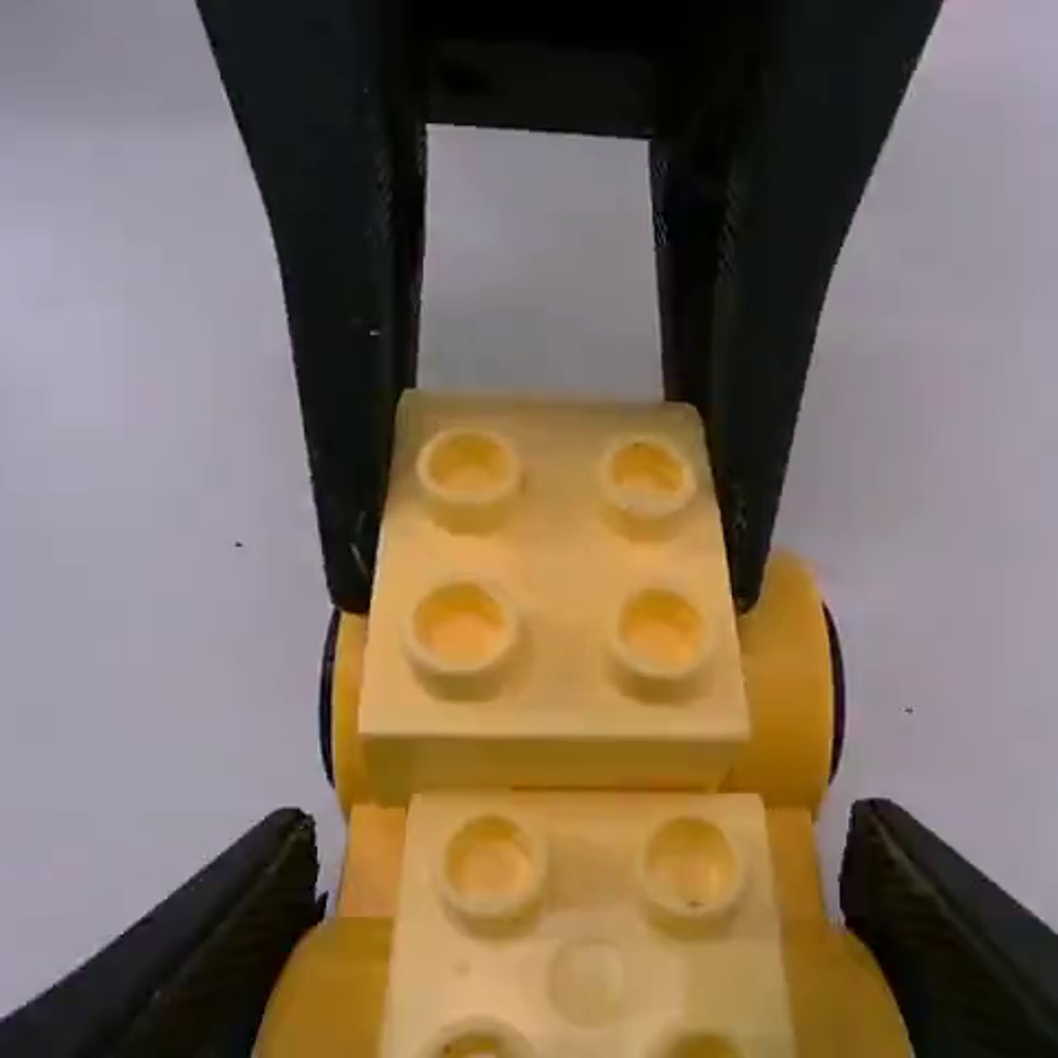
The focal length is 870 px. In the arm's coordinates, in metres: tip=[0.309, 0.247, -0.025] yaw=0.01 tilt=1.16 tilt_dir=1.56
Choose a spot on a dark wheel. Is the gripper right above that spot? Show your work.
Dark wheel: at (838, 695)
Where the gripper would land: (590, 856)
Gap right in the picture ≈ 0.029 m
Gap up in the picture ≈ 0.018 m
Picture right, in the arm's axes = (cos(yaw), sin(yaw)) = (cos(0.01), sin(0.01)) = (1.000, 0.010)
Picture up, in the arm's axes = (-sin(yaw), cos(yaw)) = (-0.010, 1.000)
Move = gap right × picture right + gap up × picture up = 0.029 × (1.000, 0.010) + 0.018 × (-0.010, 1.000) = (0.029, 0.018) m
Goal = tip + move = (0.309, 0.247) + (0.029, 0.018) = (0.338, 0.265) m
Length of the move = √(0.029² + 0.018²) = 0.034 m
Lined up (within 0.02 m)? 0.034 ≥ 0.02, so no
